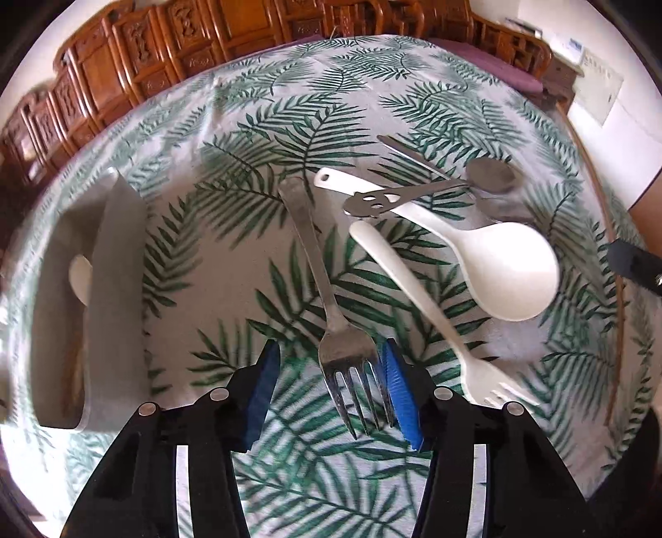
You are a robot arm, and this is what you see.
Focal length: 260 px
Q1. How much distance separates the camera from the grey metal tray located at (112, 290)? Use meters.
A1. 0.117 m

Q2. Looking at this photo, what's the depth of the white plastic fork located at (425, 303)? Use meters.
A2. 0.128 m

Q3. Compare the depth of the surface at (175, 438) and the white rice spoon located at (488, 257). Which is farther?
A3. the white rice spoon located at (488, 257)

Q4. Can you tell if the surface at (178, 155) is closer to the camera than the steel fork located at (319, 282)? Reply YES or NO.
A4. NO

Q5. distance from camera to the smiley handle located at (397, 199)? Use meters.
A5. 0.132 m

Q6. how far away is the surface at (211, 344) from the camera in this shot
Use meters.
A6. 0.135 m

